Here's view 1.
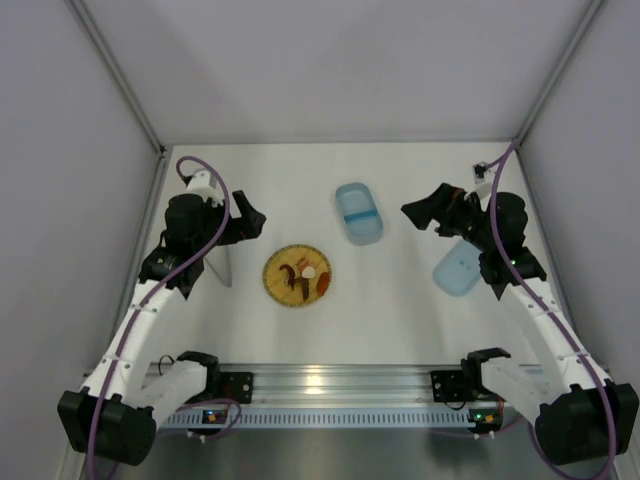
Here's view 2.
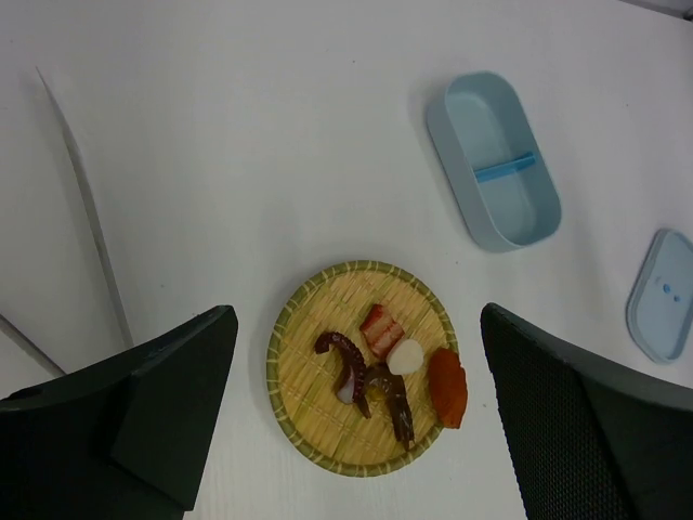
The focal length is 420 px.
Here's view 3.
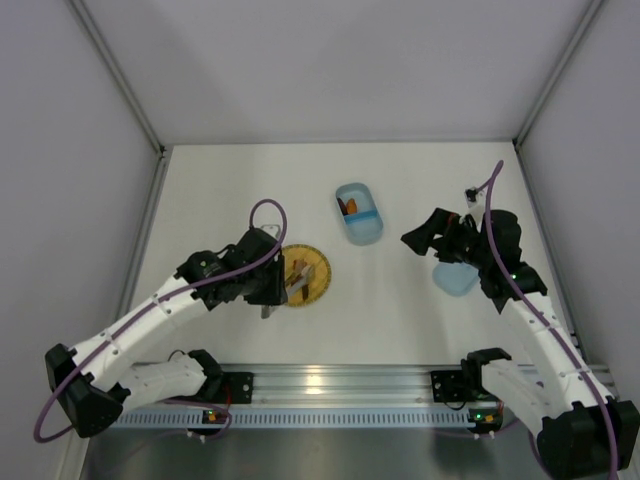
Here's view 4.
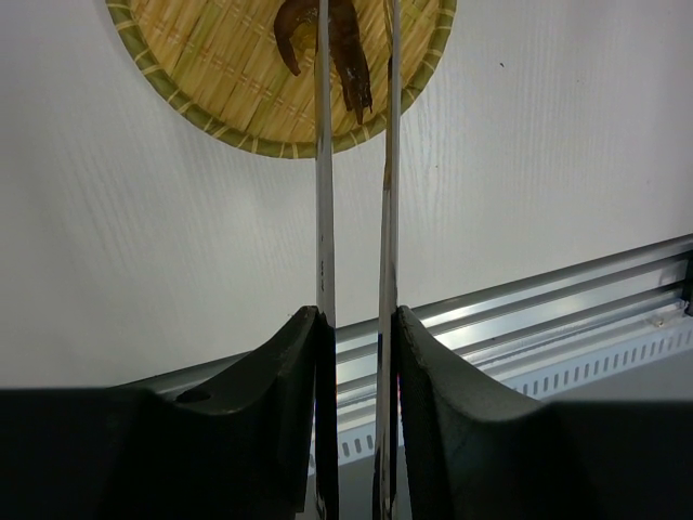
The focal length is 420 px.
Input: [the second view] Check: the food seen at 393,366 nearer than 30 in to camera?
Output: Yes.
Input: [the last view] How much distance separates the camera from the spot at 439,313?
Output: Around 13.3 in.
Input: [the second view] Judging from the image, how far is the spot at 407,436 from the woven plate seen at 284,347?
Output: 5.1 in
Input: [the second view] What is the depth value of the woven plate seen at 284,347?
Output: The depth is 13.3 in.
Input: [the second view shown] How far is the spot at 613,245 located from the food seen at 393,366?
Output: Around 14.2 in.
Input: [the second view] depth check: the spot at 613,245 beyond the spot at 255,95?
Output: Yes.
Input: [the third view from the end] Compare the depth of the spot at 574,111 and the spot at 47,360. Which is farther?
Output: Looks like the spot at 574,111.
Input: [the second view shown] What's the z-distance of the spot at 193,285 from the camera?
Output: The spot at 193,285 sits about 13.3 in away.
